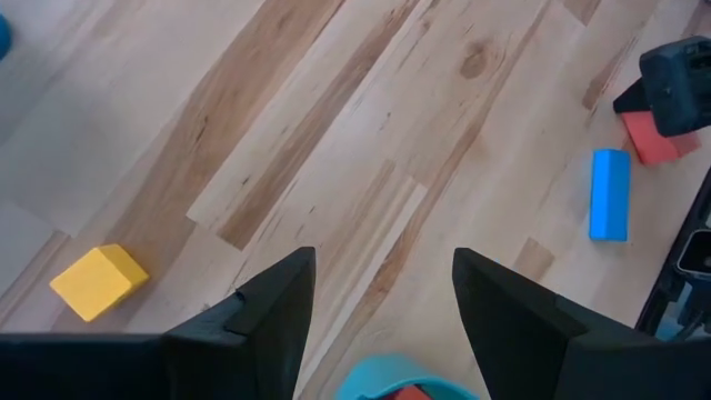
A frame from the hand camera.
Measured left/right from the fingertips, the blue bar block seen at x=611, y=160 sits 201 millimetres to the right.
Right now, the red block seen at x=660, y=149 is 343 millimetres from the gripper tips.
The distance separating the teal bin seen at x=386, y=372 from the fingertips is 140 millimetres.
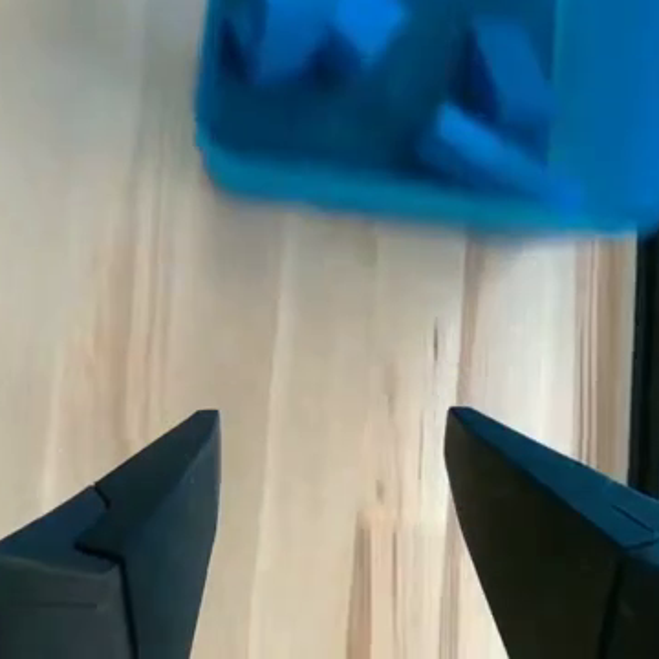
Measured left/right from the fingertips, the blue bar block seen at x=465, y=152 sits 69 millimetres to the right.
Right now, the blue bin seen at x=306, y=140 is 193 millimetres from the gripper tips.
